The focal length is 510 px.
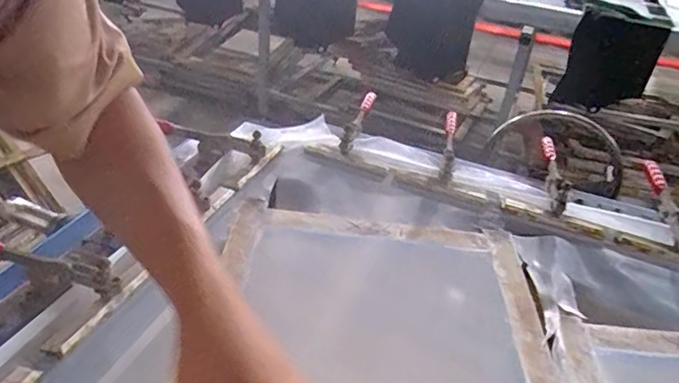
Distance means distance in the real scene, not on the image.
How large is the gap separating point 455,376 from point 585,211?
333 millimetres

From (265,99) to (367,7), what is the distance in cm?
63.0

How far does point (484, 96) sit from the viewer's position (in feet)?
8.776

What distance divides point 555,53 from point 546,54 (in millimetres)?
45

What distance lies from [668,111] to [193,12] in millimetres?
2066

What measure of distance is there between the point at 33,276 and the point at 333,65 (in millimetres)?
2306

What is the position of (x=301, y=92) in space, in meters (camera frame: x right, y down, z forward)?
(-0.182, -0.475, 2.466)

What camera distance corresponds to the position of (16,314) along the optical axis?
0.543 m

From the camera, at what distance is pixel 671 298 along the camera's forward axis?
2.258ft

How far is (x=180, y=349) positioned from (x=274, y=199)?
1.535 feet

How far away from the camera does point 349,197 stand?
2.552 feet

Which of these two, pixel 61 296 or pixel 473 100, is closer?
pixel 61 296

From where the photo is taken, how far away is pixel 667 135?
218.9 centimetres

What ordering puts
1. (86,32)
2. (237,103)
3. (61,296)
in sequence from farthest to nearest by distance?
1. (237,103)
2. (61,296)
3. (86,32)

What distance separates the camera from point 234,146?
790 mm

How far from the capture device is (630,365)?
1.928ft

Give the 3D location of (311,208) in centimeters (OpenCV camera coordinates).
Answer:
(-4.1, 2.6, 76.0)

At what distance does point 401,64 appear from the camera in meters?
2.296

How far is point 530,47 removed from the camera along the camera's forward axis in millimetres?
2587

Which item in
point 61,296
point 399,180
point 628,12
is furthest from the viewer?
point 628,12

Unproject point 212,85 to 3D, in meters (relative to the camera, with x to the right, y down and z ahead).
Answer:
(-0.635, -0.529, 2.575)

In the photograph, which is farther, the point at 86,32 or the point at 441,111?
the point at 441,111
